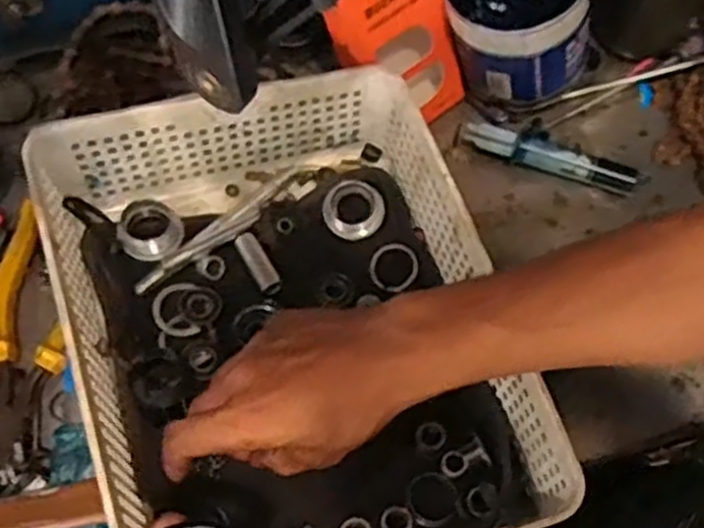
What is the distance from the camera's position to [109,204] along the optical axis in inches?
22.73

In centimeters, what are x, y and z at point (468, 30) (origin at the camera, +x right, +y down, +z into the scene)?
(8.1, -15.8, 54.8)

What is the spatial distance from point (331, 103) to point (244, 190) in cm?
9.2

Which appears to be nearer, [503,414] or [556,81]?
[503,414]

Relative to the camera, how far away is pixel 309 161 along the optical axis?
1.994 ft

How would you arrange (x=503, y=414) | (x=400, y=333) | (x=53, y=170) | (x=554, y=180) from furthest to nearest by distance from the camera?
(x=554, y=180), (x=53, y=170), (x=503, y=414), (x=400, y=333)

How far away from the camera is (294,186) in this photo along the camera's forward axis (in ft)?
1.970

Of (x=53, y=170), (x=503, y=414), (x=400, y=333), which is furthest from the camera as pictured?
(x=53, y=170)

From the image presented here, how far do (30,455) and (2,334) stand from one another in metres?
0.090

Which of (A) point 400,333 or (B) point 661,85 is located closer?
(A) point 400,333

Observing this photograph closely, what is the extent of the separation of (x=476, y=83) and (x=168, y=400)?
1.067 ft

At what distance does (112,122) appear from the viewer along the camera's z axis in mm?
530

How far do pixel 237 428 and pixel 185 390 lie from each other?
7.5cm

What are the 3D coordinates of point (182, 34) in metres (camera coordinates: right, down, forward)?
(-0.064, -0.087, 0.324)

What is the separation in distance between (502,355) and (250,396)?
0.443 ft

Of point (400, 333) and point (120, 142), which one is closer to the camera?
point (400, 333)

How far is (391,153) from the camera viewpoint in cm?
59.8

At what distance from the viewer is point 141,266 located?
1.834 feet

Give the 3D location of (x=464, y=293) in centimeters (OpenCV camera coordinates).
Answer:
(6.1, 1.6, 41.9)

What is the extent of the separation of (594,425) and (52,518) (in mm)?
354

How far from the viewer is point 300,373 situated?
1.383 feet

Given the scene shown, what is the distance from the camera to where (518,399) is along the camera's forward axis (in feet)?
1.563

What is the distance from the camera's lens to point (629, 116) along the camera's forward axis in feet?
2.047
